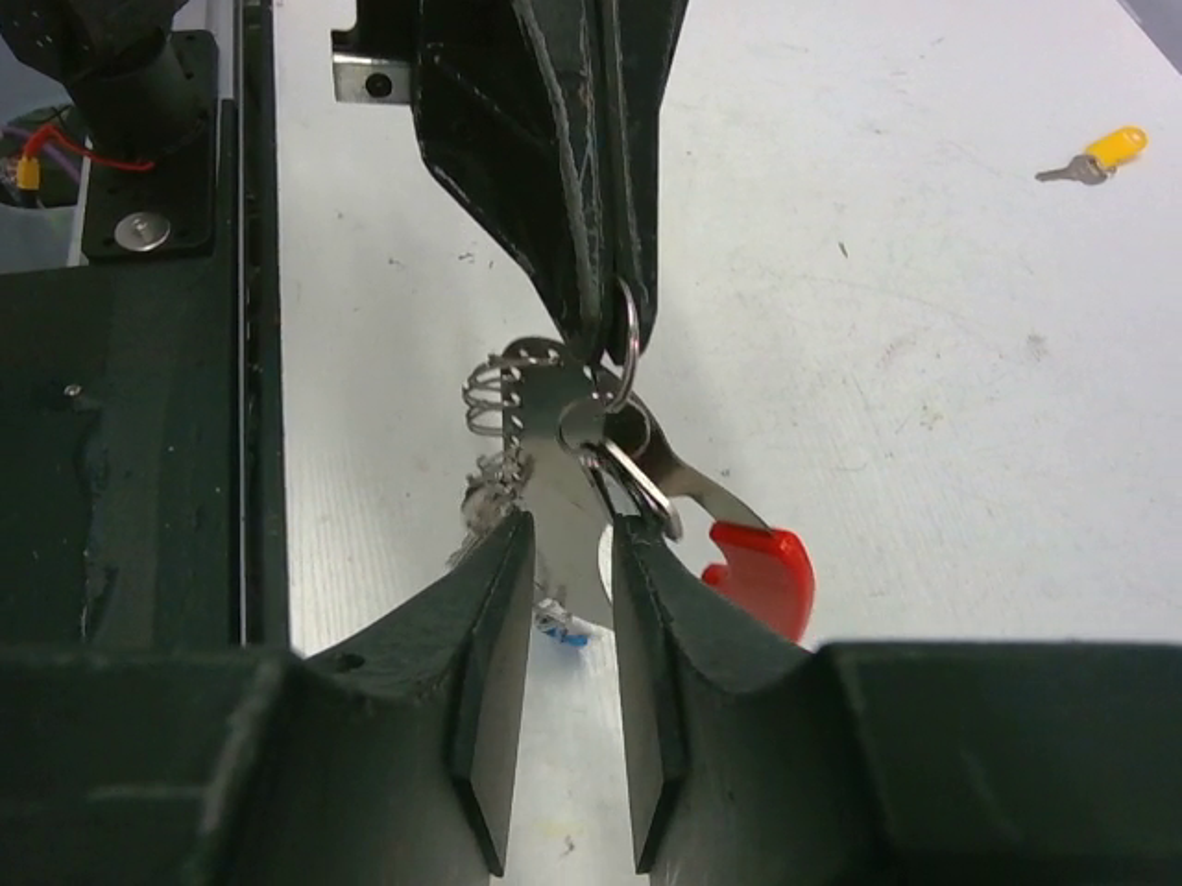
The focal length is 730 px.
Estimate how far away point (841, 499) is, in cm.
38.1
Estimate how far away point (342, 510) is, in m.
0.360
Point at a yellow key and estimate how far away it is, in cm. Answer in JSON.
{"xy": [1127, 143], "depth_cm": 51.8}
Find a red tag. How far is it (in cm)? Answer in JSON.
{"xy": [765, 576], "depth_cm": 17.9}
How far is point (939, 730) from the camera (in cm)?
3.1
